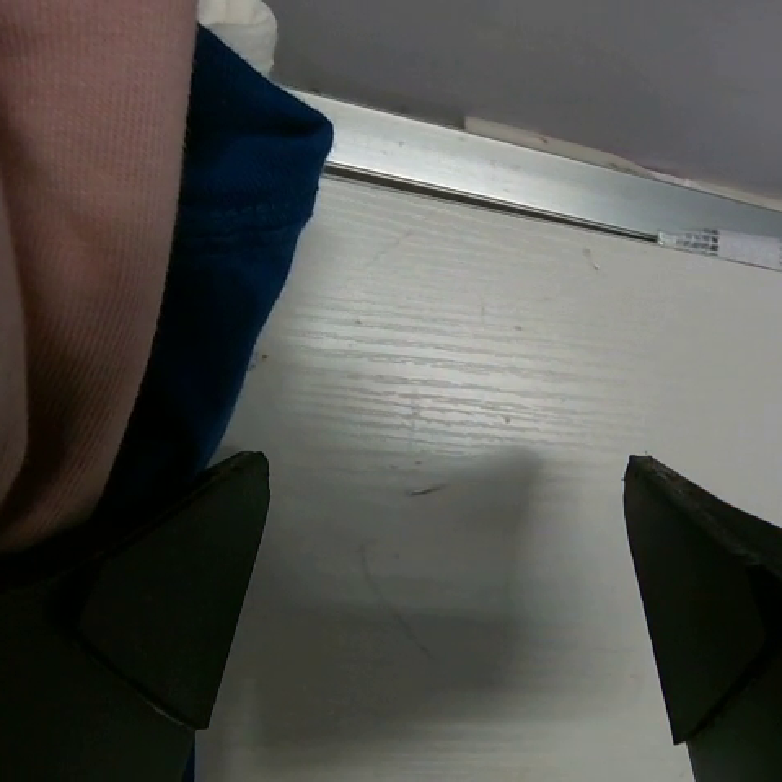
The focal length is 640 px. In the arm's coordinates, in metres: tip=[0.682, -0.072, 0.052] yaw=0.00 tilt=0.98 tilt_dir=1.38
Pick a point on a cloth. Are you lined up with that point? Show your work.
Cloth: pixel (70, 85)
Going straight down, the gripper lands at: (417, 464)
Gap right in the image ~ -0.065 m
Gap up in the image ~ 0.056 m
Image right, in the arm's axes = (cos(yaw), sin(yaw)) = (cos(0.00), sin(0.00)) = (1.000, 0.000)
Image up, in the arm's axes = (-sin(yaw), cos(yaw)) = (0.000, 1.000)
Move = gap right * image right + gap up * image up = -0.065 * (1.000, 0.000) + 0.056 * (0.000, 1.000) = (-0.065, 0.056) m
Target = tip + move = (0.682, -0.072) + (-0.065, 0.056) = (0.617, -0.016) m
Distance to move = sqrt((-0.065)**2 + 0.056**2) = 0.086 m
Lined up (within 0.02 m)? 0.086 >= 0.02, so no
